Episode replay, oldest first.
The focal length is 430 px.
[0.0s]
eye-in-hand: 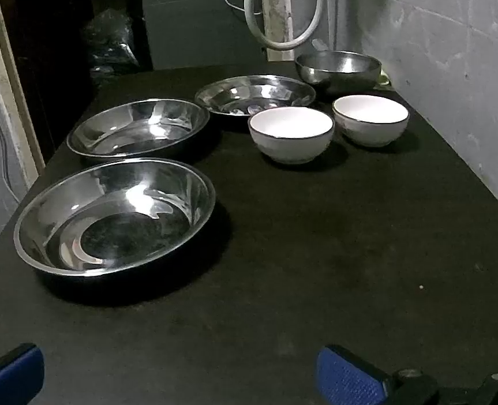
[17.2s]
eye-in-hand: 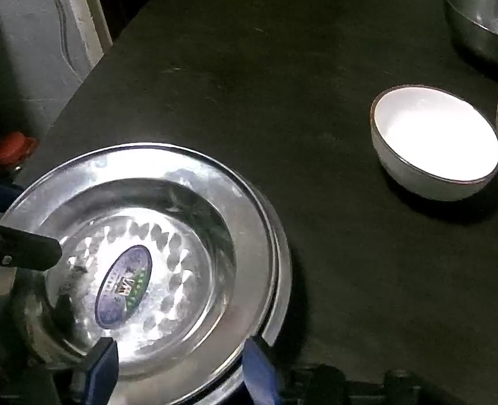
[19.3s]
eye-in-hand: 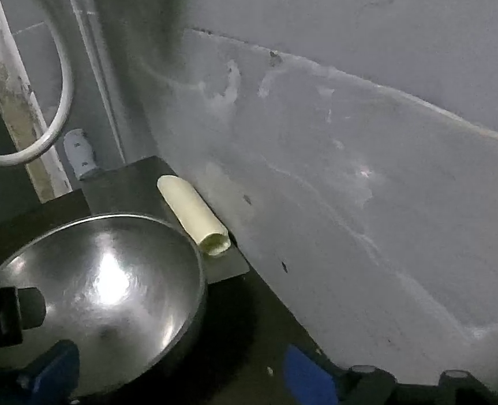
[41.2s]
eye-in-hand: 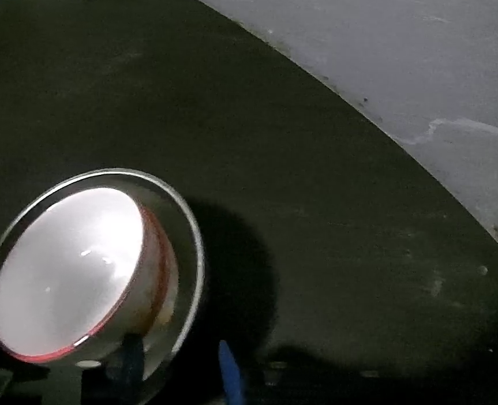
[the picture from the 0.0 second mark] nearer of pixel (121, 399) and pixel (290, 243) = pixel (121, 399)
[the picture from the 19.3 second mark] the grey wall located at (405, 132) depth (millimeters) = 109
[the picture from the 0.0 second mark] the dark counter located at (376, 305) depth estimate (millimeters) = 273
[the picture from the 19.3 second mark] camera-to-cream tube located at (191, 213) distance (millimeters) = 285
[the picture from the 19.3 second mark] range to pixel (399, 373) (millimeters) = 150
